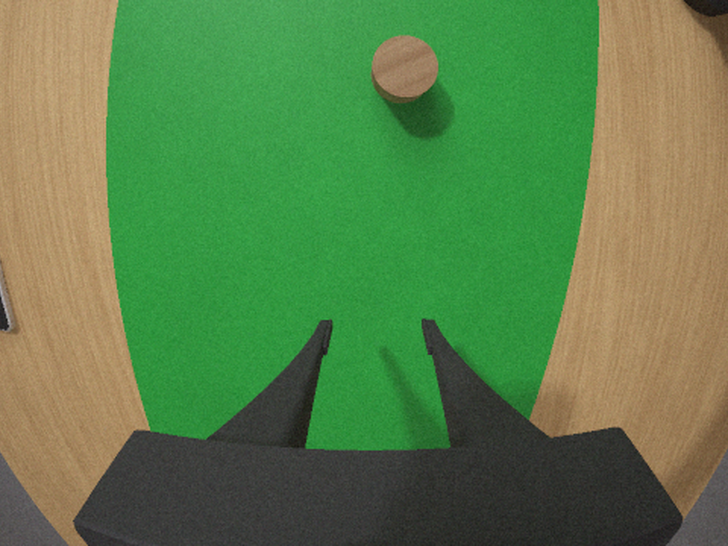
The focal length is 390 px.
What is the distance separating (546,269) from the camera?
21.7 cm

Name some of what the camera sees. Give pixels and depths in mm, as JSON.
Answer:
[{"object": "cylinder", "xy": [404, 69], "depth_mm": 159}]

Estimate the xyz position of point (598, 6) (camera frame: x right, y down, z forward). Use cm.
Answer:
(14.0, -16.2, 16.3)

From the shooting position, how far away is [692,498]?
327mm

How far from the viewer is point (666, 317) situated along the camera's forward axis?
232 millimetres

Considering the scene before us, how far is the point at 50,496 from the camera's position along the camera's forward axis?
31.0 cm

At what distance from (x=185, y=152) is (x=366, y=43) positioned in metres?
0.115

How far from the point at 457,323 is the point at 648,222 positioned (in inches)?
5.93

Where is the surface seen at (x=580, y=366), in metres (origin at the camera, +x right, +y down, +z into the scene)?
(0.156, 0.068, 0.243)

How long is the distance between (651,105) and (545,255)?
0.128 metres

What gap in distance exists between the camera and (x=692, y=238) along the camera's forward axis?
0.212 m

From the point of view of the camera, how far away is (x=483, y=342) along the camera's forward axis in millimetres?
232

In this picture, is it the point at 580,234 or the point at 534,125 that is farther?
the point at 580,234

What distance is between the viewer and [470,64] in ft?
0.589

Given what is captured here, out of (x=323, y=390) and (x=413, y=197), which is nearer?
(x=413, y=197)

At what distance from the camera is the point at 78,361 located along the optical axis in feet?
0.791

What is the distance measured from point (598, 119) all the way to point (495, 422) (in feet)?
0.642
